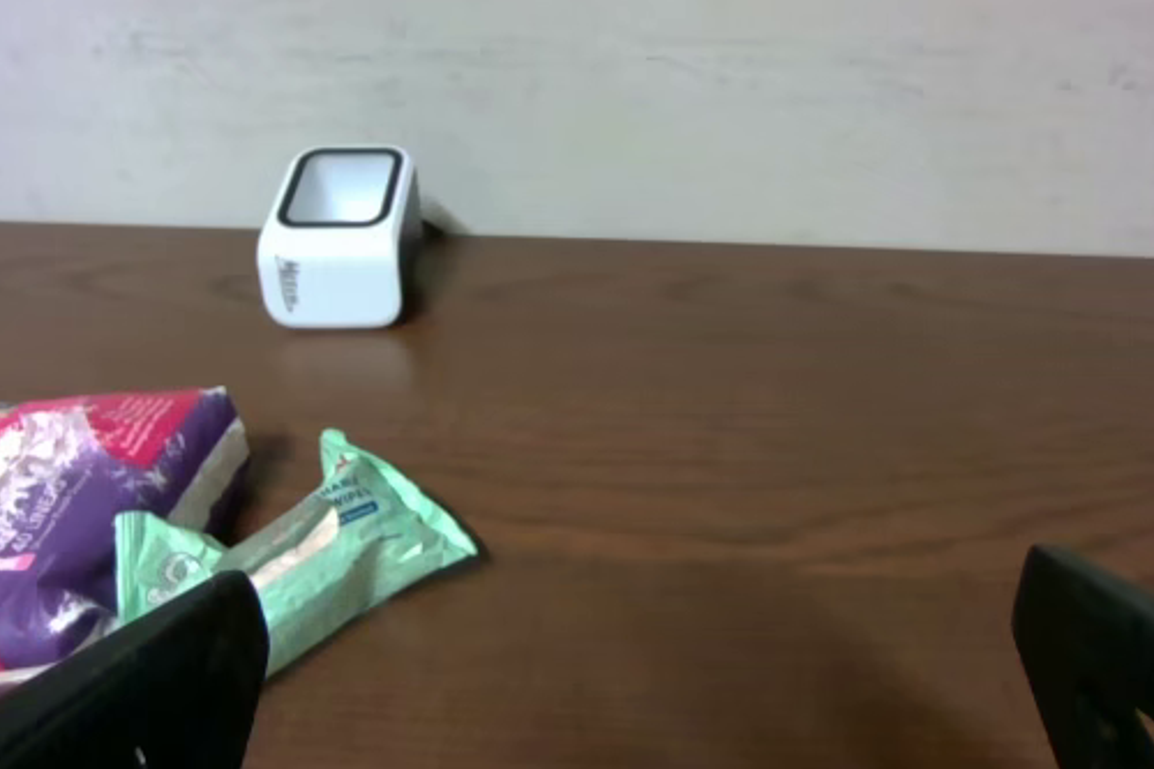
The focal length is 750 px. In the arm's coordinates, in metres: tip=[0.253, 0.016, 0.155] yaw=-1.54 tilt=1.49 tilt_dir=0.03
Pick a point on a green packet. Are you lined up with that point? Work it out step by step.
Green packet: pixel (368, 534)
Going straight down, the gripper lands: below the picture
Gap right in the picture: about -0.095 m
Gap up in the picture: about 0.142 m
Picture right, in the arm's axes = (cos(yaw), sin(yaw)) = (cos(-1.54), sin(-1.54)) = (0.031, -1.000)
Picture up, in the arm's axes = (-sin(yaw), cos(yaw)) = (1.000, 0.031)
Move = gap right * picture right + gap up * picture up = -0.095 * (0.031, -1.000) + 0.142 * (1.000, 0.031) = (0.139, 0.099) m
Goal = tip + move = (0.253, 0.016) + (0.139, 0.099) = (0.392, 0.115) m
Distance to move = sqrt(0.139^2 + 0.099^2) = 0.171 m
Lined up (within 0.02 m)? 0.171 >= 0.02, so no
